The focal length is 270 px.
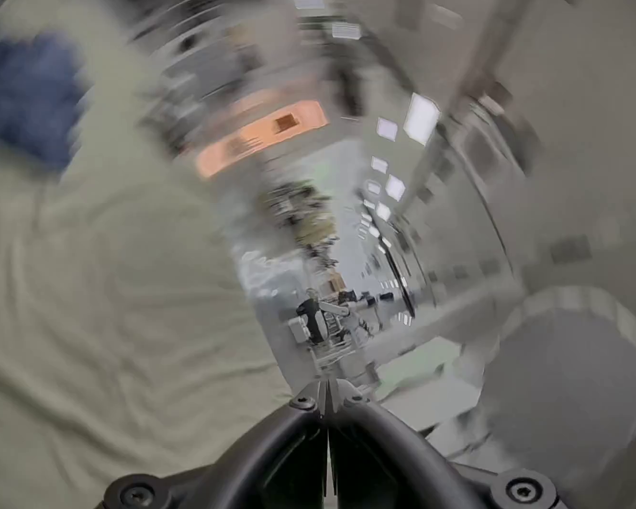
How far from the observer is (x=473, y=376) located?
17.612 feet

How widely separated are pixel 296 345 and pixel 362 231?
5.275 meters

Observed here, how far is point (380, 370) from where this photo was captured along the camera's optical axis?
4.108 meters

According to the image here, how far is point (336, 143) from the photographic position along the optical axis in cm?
722.3

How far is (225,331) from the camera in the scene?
0.793 metres

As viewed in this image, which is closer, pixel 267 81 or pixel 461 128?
pixel 461 128

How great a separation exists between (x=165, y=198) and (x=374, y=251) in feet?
24.750

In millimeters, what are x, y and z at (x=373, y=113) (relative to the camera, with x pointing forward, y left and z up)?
(7163, -1567, 4113)

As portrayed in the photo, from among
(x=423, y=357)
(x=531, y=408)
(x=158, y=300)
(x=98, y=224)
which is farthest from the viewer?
(x=423, y=357)

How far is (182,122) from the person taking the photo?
2.785 ft

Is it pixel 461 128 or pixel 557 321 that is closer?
pixel 557 321

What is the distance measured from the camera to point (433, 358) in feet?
12.266

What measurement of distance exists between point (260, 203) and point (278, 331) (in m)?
3.180

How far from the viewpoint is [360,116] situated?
7.206 metres

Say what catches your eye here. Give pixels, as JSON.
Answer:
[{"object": "blue cloth", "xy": [16, 95]}]

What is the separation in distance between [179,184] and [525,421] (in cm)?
172.8

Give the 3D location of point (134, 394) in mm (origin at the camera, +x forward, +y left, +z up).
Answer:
(350, 311, -228)

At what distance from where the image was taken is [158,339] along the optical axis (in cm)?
48.0
